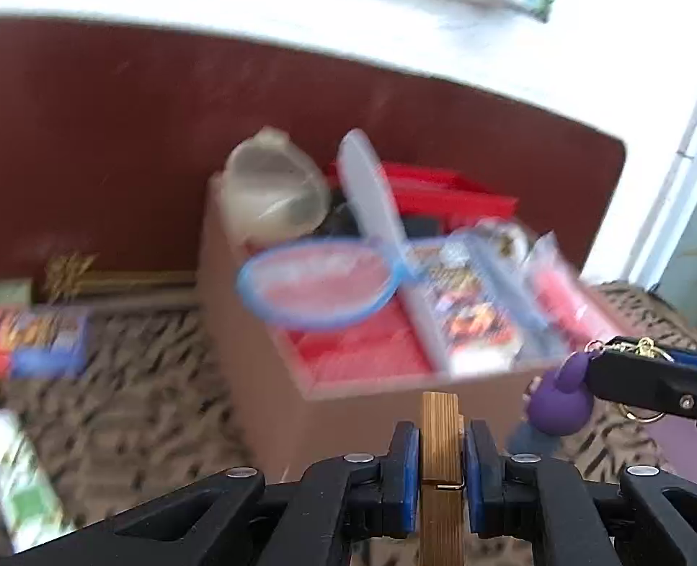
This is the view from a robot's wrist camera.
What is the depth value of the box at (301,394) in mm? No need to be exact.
267

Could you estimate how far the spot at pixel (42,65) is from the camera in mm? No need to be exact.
354

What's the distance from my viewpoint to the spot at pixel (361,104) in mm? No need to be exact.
494

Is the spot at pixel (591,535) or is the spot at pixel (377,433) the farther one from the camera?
spot at pixel (377,433)

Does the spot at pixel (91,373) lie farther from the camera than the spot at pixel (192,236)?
No.

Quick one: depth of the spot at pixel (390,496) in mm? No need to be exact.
97

